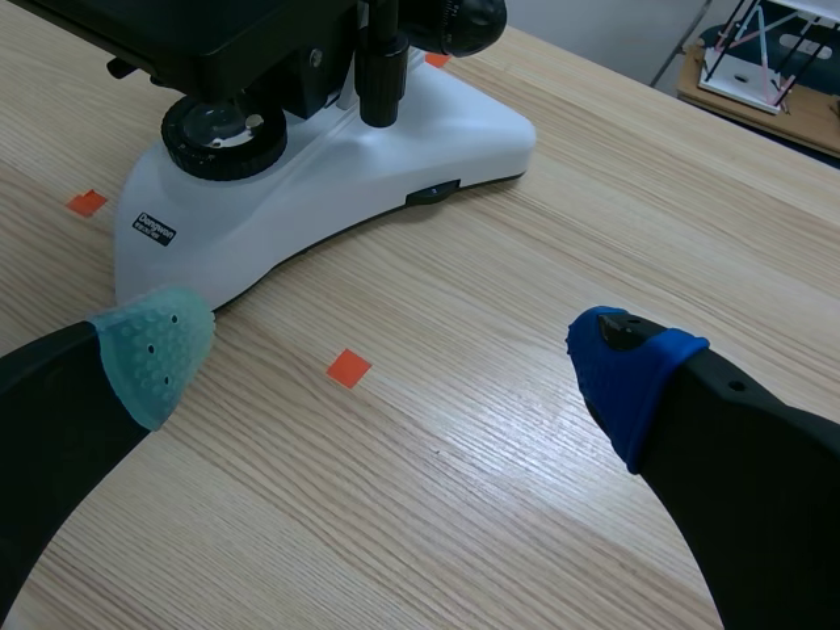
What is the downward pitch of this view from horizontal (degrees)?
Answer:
approx. 59 degrees
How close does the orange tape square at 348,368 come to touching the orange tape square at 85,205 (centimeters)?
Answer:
approx. 19.6 cm
